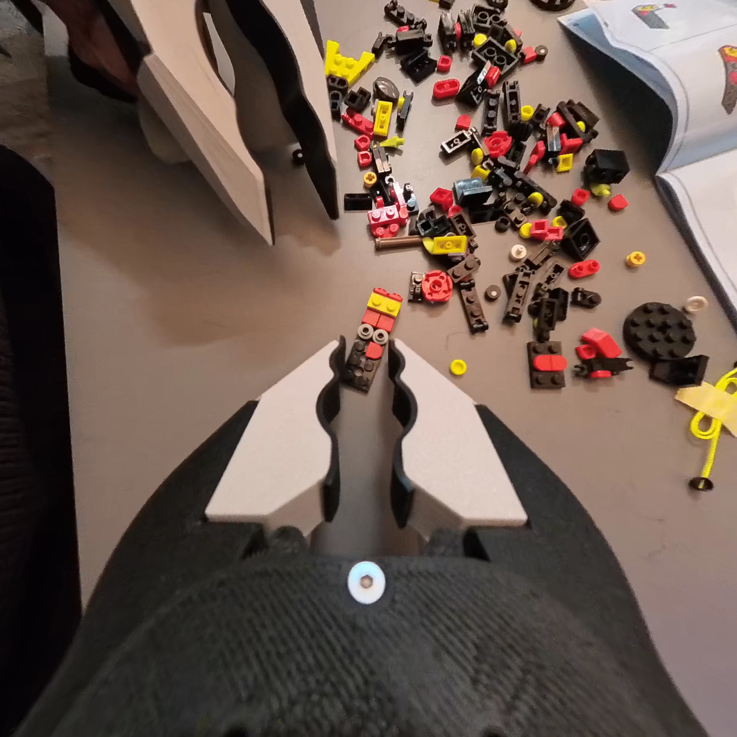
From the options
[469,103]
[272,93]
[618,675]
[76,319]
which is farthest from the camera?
[469,103]

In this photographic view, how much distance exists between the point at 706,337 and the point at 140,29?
0.271 m

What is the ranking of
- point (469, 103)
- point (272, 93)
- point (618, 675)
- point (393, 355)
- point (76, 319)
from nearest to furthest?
point (618, 675) < point (393, 355) < point (272, 93) < point (76, 319) < point (469, 103)

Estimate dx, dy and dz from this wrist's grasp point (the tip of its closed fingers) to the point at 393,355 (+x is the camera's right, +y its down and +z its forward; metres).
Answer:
(0.010, 0.009, -0.029)

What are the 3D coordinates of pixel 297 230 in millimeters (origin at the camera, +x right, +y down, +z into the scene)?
(-40, -79, 176)

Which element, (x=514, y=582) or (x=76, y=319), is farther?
(x=76, y=319)

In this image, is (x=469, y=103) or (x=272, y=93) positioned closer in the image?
(x=272, y=93)

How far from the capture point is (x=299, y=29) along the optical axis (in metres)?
0.132

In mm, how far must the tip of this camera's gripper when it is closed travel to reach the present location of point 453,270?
60

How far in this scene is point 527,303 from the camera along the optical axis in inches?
6.60

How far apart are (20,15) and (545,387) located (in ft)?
6.581

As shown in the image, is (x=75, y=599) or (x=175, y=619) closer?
(x=175, y=619)

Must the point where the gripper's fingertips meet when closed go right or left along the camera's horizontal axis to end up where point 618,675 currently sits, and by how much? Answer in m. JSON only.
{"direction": "right", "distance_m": 0.033}

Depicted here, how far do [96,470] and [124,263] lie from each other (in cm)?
11.1

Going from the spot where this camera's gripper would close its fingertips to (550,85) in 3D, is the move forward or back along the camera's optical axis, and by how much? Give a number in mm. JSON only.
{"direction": "forward", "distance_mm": 38}

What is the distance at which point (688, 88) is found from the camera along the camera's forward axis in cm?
15.8

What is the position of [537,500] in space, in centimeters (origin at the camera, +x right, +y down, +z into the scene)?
(3.6, 2.8, 6.7)

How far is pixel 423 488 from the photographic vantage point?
69 millimetres

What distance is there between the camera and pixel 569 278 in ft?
0.558

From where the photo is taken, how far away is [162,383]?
16.1 cm

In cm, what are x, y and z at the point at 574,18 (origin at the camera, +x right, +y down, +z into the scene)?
(13.1, -22.2, 19.6)

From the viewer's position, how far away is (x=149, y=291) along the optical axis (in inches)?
6.67

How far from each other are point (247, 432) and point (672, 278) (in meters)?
0.227

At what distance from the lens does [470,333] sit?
16.5 centimetres

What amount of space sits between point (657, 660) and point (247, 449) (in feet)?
0.272

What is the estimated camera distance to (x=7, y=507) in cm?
12.7

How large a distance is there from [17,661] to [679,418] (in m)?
0.328
